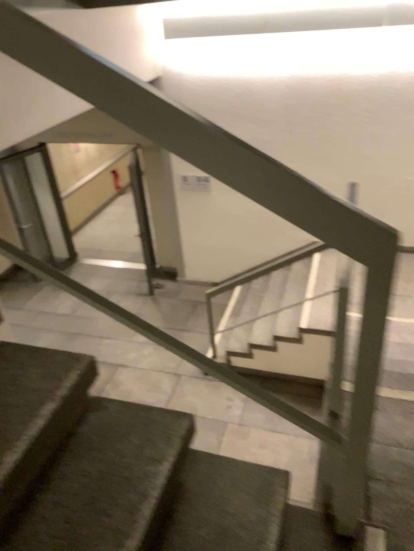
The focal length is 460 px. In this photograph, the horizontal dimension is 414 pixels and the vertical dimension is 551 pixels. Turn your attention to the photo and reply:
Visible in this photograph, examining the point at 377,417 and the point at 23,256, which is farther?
the point at 377,417

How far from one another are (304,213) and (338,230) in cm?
7

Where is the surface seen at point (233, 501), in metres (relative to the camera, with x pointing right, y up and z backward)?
(0.07, -0.63, -1.26)

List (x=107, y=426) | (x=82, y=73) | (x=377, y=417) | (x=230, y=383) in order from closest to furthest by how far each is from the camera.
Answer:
(x=82, y=73)
(x=230, y=383)
(x=107, y=426)
(x=377, y=417)

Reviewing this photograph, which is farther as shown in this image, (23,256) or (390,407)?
(390,407)

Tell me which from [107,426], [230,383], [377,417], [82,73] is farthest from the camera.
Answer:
[377,417]

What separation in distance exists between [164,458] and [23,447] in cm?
36

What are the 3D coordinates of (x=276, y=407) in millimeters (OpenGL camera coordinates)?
(172, -337, -1134)

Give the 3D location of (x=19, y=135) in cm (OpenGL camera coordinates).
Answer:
(-140, 100, -346)

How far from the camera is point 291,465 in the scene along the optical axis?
4293 millimetres

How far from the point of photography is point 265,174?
823 millimetres

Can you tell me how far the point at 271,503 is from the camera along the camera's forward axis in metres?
1.25

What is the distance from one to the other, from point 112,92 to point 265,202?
1.12 feet

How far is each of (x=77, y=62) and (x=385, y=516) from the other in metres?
1.66

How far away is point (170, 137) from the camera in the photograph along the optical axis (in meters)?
0.84

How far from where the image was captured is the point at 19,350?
1396 millimetres

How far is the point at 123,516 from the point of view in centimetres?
108

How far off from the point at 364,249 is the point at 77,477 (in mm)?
891

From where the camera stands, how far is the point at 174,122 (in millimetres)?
831

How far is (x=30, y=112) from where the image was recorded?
3.51 m

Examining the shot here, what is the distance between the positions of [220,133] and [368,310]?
0.46 metres

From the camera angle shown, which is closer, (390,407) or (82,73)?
(82,73)

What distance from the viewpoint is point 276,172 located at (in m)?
0.82
